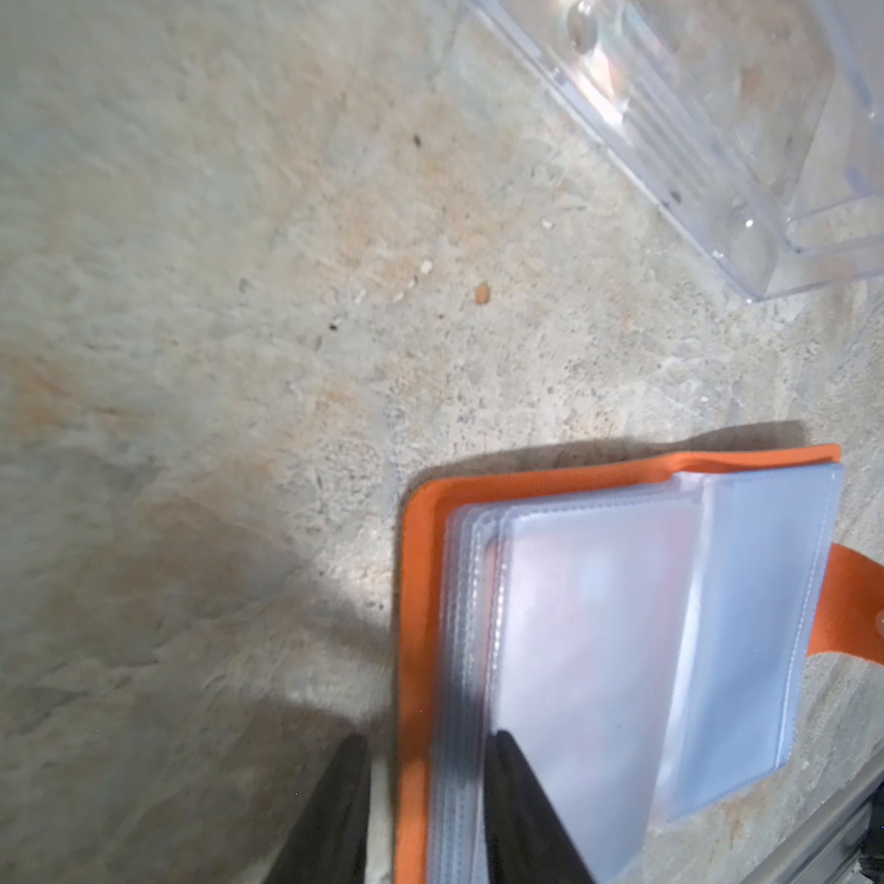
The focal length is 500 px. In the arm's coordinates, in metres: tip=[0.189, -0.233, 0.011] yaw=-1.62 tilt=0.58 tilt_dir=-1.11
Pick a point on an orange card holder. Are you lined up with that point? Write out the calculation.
Orange card holder: pixel (588, 653)
Going straight down, the gripper lands at: (404, 741)
Offset right in the image ≈ 0.043 m
Offset up in the image ≈ 0.008 m
Image right, in the arm's axes = (cos(yaw), sin(yaw)) = (cos(-1.62), sin(-1.62)) = (-0.049, -0.999)
Image up, in the arm's axes = (-sin(yaw), cos(yaw)) = (0.999, -0.049)
Move = offset right × image right + offset up × image up = 0.043 × (-0.049, -0.999) + 0.008 × (0.999, -0.049) = (0.006, -0.043) m
Target = tip + move = (0.189, -0.233) + (0.006, -0.043) = (0.195, -0.276) m
Length of the move = √(0.006² + (-0.043)²) = 0.043 m
Lined up (within 0.02 m)? 0.043 ≥ 0.02, so no
